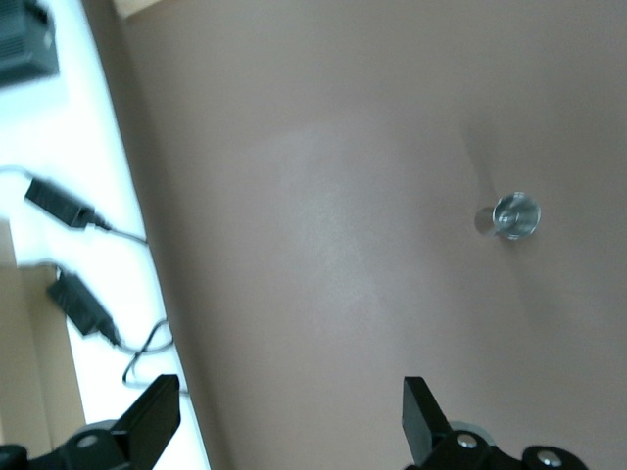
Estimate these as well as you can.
Q1. How distant is pixel 88,110 from pixel 514,31?
[A] 46cm
[B] 98cm
[C] 67cm
[D] 32cm
A1. C

Q2. Pixel 514,31 — depth?
[A] 52cm
[B] 112cm
[C] 244cm
A2. A

Q3. How far apart are pixel 157,93 and pixel 174,61 in real space, point to point?
[A] 3cm
[B] 1cm
[C] 6cm
[D] 2cm
A3. C

Q4. Give the 3D distance separating pixel 302,228 and pixel 169,294.
[A] 38cm
[B] 14cm
[C] 23cm
[D] 9cm
A4. C

